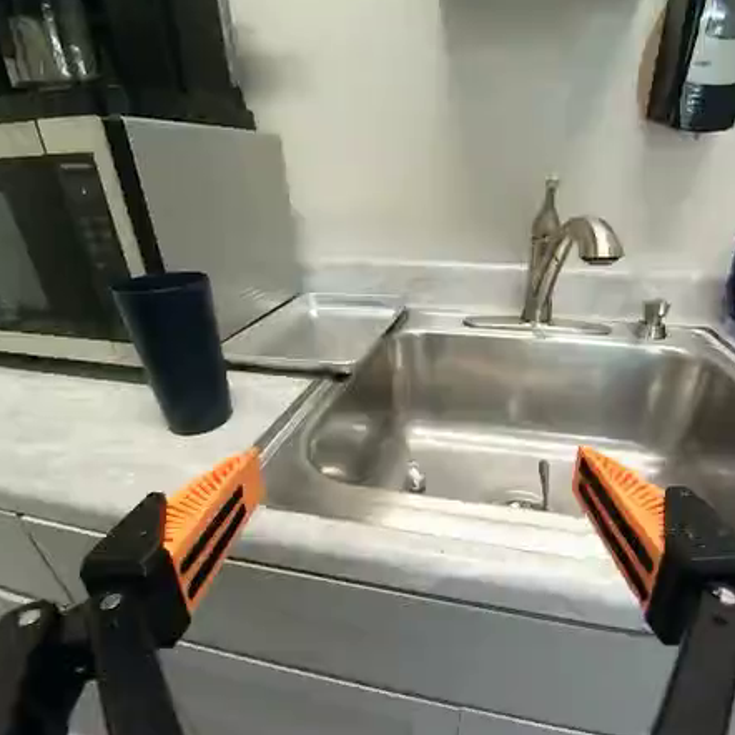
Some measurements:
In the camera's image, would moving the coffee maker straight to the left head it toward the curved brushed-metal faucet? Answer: no
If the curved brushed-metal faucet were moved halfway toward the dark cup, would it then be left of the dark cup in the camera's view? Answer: no
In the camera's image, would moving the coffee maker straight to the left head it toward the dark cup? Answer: no
